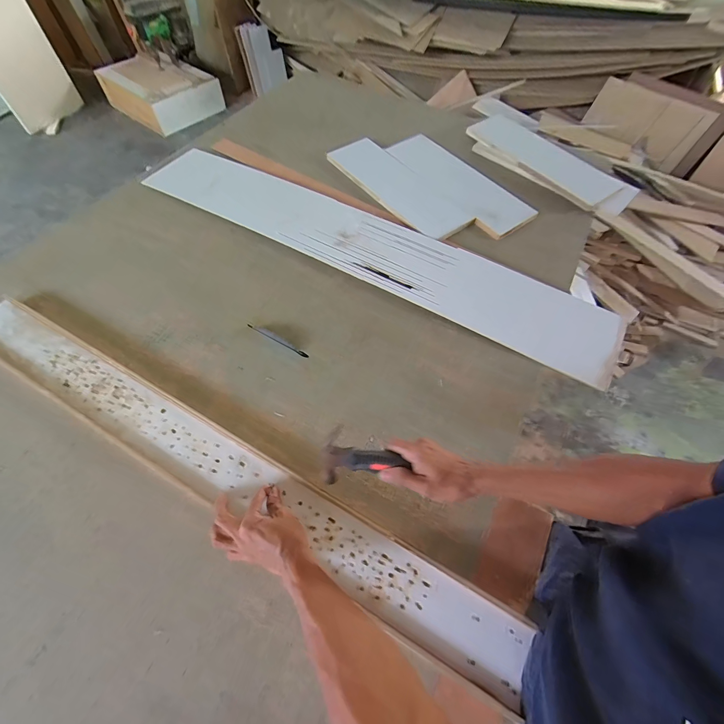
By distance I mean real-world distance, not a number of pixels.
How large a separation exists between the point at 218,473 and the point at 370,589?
0.299 meters

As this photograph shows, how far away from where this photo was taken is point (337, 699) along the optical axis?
29.9cm

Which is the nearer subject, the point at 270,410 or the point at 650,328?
the point at 270,410

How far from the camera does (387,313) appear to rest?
2.483 ft

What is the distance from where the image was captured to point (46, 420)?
23.57 inches

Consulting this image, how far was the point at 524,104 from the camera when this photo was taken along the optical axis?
77.43 inches

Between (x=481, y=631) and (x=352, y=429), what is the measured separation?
13.74 inches

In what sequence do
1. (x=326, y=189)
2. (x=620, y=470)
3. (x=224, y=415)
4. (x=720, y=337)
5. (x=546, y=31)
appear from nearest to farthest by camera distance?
(x=620, y=470) < (x=224, y=415) < (x=326, y=189) < (x=720, y=337) < (x=546, y=31)

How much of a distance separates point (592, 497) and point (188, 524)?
57.8 centimetres

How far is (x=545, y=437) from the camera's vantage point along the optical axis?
1.393m

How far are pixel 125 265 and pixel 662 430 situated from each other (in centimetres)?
195.8

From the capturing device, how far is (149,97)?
83.41 inches

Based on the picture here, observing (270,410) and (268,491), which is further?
(270,410)

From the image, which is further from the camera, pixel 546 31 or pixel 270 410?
pixel 546 31

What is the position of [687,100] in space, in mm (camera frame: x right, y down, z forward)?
(1489, -1194, 1552)

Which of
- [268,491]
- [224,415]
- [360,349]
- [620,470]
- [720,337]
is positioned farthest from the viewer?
[720,337]

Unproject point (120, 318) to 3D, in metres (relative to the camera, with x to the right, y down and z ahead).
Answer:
(-0.521, -0.093, 0.731)

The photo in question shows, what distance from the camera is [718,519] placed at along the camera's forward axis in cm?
28.3

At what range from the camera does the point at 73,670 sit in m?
0.452

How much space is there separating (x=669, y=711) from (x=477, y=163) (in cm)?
122.8

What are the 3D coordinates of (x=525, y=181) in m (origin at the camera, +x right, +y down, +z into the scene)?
(0.493, -0.547, 1.027)

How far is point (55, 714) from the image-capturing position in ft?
1.416

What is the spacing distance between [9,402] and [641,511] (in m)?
0.985
